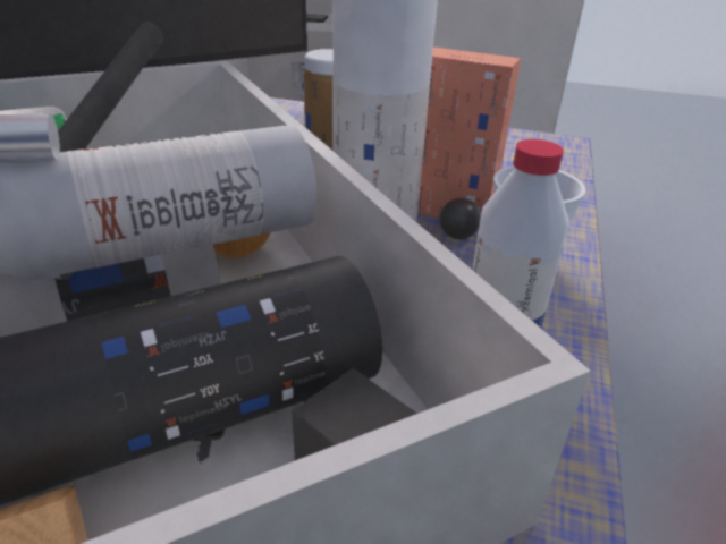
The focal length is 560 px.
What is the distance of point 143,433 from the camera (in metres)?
0.301

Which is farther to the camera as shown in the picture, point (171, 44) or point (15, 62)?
point (171, 44)

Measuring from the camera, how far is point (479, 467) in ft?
0.825

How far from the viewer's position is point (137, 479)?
1.090ft

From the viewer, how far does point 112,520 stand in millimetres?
310

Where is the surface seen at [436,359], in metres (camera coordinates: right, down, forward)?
(0.047, 0.056, 0.357)

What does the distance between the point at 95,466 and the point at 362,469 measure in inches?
6.80

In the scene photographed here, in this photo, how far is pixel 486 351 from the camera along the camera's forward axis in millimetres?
303

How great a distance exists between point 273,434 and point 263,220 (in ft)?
0.474

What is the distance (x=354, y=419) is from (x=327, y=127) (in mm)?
382

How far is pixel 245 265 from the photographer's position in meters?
0.526

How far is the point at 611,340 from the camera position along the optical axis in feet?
6.047

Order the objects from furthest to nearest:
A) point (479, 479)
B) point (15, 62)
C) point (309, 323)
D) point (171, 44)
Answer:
1. point (171, 44)
2. point (15, 62)
3. point (309, 323)
4. point (479, 479)

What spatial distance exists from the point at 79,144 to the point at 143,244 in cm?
16.5

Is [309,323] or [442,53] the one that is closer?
[309,323]

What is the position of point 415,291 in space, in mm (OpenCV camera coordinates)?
(34, 13, 360)

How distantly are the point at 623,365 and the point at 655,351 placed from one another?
0.146 m

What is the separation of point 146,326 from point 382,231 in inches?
6.40

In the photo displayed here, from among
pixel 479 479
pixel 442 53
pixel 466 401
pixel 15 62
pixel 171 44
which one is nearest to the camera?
pixel 466 401

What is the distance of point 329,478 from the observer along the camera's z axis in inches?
7.98

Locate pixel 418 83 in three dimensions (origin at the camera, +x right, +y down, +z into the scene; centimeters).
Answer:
(4.7, -16.2, 48.1)

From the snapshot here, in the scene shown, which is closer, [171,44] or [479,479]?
[479,479]

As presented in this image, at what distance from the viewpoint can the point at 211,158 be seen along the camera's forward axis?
36.6cm
